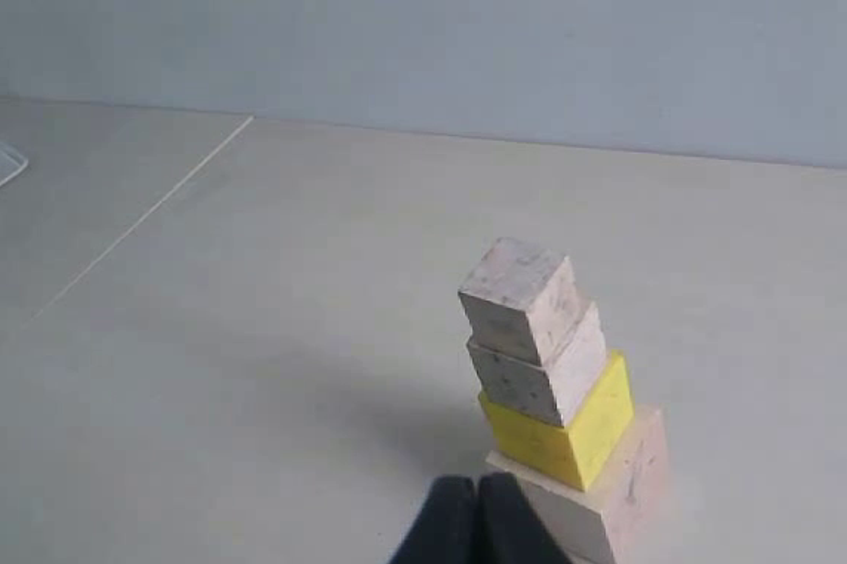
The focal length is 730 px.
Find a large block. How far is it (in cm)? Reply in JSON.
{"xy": [573, 452], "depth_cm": 38.5}
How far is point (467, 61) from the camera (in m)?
0.756
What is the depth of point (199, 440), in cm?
64.4
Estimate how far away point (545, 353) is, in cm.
33.7
